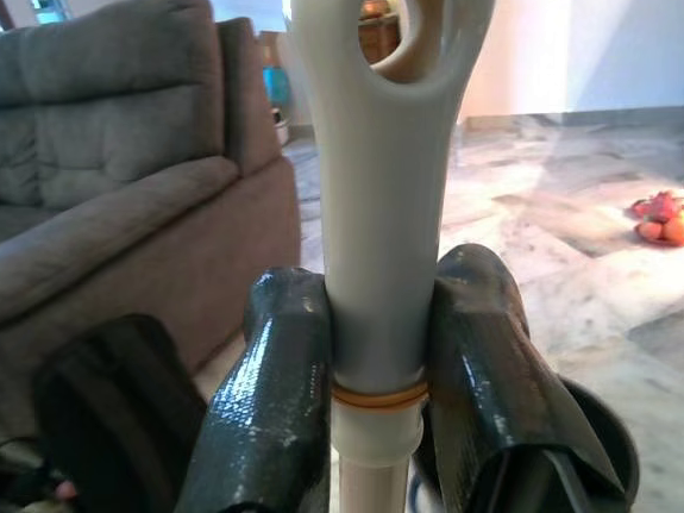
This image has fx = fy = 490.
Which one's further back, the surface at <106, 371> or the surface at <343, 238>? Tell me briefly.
The surface at <106, 371> is the more distant one.
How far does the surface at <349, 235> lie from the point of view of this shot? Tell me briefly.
Looks like 7.8 cm.
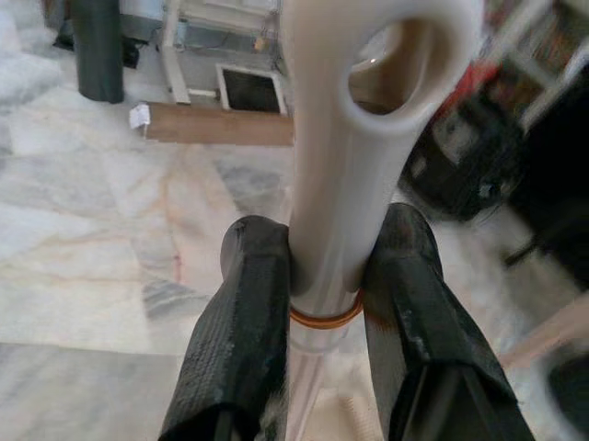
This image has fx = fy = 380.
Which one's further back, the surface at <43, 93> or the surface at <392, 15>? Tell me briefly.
The surface at <43, 93> is the more distant one.
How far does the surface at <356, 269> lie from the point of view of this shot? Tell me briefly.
Looks like 9.6 cm.
